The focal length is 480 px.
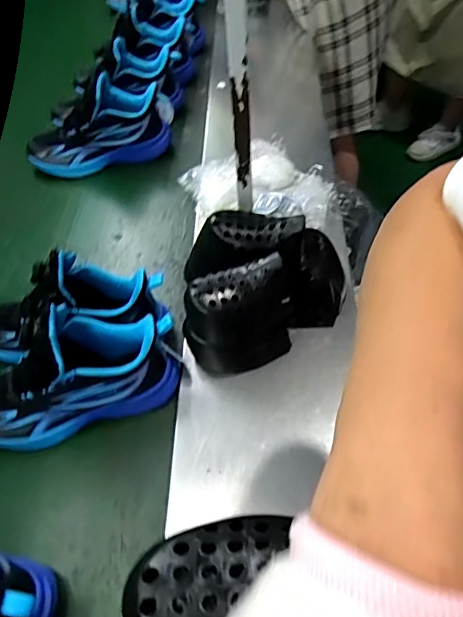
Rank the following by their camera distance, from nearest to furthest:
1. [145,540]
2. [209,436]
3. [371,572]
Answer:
1. [371,572]
2. [145,540]
3. [209,436]

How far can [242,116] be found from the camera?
0.562 metres

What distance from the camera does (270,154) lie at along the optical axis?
33.74 inches

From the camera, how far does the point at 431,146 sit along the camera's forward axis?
206.7cm

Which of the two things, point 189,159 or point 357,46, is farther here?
point 357,46

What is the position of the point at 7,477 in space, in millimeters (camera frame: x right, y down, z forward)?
(-271, 205, 579)

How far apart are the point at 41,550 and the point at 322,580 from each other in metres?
0.485

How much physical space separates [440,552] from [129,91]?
3.222 feet

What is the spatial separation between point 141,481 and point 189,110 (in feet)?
2.536

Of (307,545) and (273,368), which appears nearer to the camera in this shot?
(307,545)

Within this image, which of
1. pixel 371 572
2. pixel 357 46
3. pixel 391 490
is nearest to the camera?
pixel 371 572

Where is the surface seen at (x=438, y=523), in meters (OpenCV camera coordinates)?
(0.065, 0.067, 0.150)

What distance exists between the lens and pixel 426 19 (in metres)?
1.729

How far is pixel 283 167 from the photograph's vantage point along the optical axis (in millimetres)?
835

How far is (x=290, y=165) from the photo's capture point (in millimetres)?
838

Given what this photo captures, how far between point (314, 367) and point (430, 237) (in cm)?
38.5

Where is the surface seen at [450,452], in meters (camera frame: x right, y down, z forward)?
(0.076, 0.050, 0.166)

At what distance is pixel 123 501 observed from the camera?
0.551 m

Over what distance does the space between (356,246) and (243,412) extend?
74.3 centimetres

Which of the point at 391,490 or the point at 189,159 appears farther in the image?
the point at 189,159

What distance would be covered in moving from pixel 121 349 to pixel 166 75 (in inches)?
26.42

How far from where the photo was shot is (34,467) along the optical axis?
1.886ft

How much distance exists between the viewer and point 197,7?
1.190 metres
